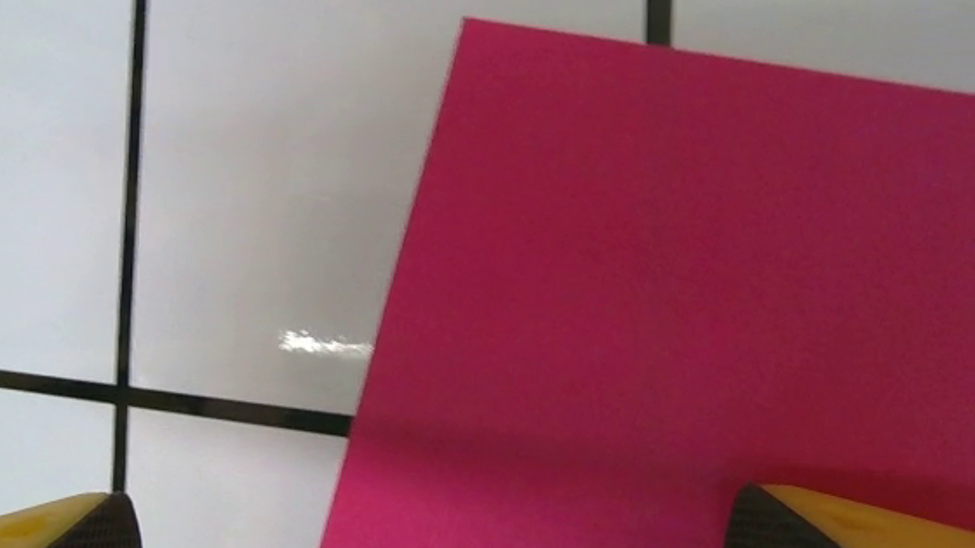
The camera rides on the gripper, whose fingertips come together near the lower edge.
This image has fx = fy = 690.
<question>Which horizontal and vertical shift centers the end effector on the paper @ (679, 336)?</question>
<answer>Go 3.5cm right and 2.0cm up.</answer>
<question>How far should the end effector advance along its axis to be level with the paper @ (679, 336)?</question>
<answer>About 1.6cm along the axis.</answer>
